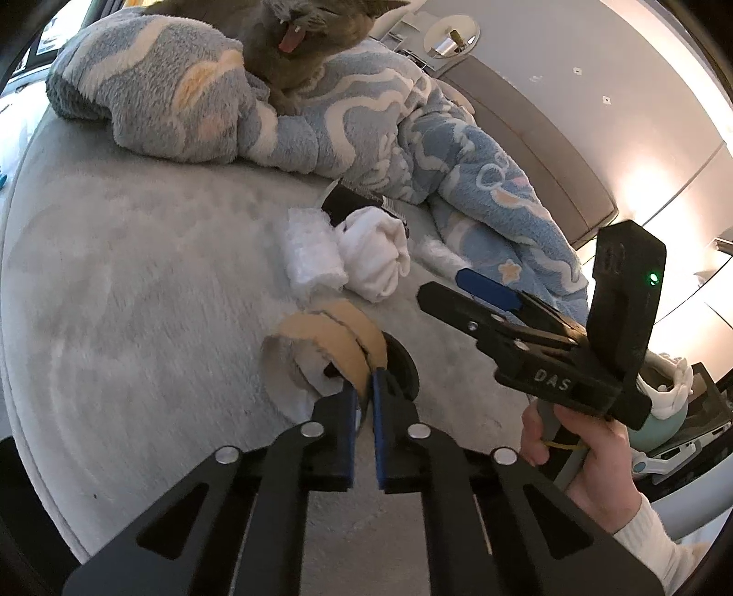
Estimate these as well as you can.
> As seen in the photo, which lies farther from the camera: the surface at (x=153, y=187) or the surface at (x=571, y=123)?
the surface at (x=571, y=123)
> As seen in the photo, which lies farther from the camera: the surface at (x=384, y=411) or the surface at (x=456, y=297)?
the surface at (x=456, y=297)
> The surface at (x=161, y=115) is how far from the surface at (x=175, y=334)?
~13.7 cm
